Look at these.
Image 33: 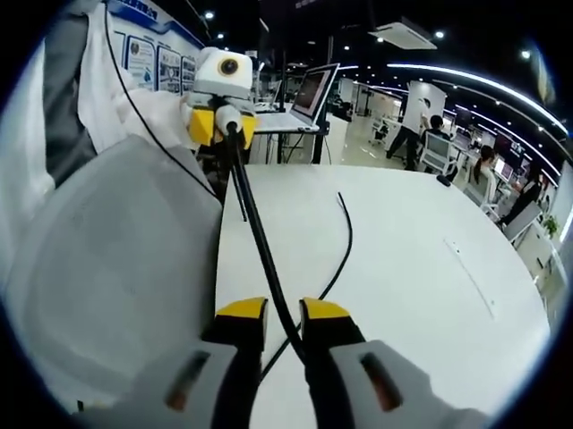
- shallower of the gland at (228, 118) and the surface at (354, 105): the gland at (228, 118)
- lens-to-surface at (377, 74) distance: 393.0 cm
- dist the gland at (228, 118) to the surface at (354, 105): 581.1 cm
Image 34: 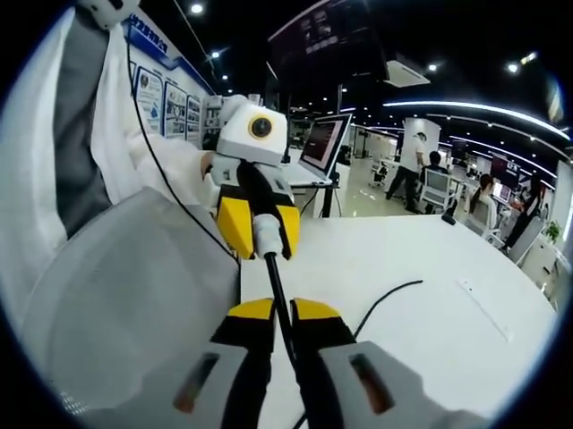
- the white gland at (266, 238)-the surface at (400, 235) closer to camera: the white gland at (266, 238)
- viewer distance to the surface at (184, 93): 238.4 cm
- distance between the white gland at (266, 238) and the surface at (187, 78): 370.2 cm
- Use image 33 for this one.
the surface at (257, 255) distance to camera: 33.5 cm
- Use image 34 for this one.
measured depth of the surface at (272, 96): 127.6 cm
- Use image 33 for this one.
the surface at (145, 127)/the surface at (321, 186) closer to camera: the surface at (145, 127)
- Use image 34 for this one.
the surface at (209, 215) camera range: 35.9 cm
